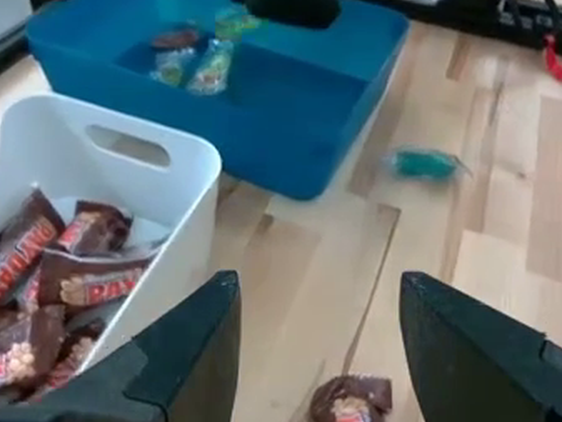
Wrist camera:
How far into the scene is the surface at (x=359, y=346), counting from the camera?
Approximately 309mm
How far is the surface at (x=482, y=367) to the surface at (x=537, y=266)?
Approximately 317mm
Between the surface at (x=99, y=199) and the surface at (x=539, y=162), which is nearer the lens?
The surface at (x=99, y=199)
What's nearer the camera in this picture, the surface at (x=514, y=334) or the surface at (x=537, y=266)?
The surface at (x=514, y=334)
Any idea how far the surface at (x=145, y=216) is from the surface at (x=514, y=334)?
Approximately 298mm
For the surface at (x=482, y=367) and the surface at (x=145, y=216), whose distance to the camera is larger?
The surface at (x=145, y=216)
